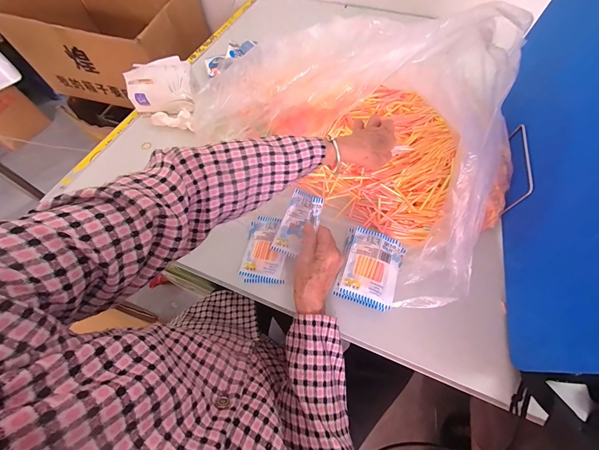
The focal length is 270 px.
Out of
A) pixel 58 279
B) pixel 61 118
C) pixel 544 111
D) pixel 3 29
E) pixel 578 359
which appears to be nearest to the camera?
pixel 58 279

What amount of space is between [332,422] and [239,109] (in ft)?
1.562

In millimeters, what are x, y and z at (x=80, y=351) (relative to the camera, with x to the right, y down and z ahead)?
(-144, 83, 175)

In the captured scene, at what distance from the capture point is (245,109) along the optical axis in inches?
18.08

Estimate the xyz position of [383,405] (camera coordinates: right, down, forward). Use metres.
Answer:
(0.166, 0.356, 0.526)

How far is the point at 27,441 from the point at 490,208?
0.550 m

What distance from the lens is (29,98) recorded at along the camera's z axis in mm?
1466

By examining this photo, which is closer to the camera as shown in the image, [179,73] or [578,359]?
[578,359]

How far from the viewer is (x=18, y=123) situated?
4.513 feet

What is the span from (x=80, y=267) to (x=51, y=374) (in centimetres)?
7.0

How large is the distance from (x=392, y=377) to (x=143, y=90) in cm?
76.9

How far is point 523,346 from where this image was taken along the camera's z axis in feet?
1.108

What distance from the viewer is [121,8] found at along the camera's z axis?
0.925m

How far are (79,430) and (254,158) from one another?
0.861 feet

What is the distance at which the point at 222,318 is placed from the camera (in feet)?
1.673

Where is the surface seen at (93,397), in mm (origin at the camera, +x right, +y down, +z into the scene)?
(-121, 101, 156)

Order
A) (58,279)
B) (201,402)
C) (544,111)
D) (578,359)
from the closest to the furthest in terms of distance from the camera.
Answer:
1. (58,279)
2. (201,402)
3. (578,359)
4. (544,111)

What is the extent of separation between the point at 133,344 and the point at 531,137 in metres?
0.698

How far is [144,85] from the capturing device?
0.539m

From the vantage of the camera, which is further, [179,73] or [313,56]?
[179,73]

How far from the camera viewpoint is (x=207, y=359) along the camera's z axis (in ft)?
0.961

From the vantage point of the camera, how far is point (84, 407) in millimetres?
150

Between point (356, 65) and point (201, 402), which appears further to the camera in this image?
point (356, 65)
